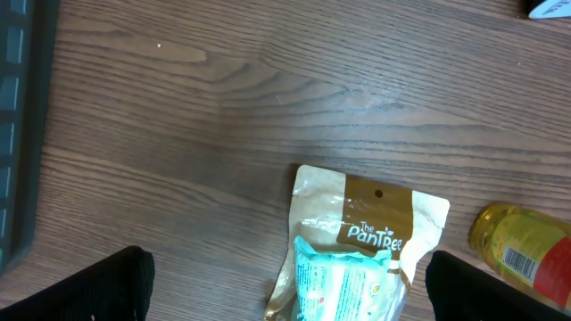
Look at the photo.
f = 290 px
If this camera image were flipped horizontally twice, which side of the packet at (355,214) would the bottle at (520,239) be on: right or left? right
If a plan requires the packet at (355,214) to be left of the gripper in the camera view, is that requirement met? no
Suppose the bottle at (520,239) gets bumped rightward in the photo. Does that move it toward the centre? no
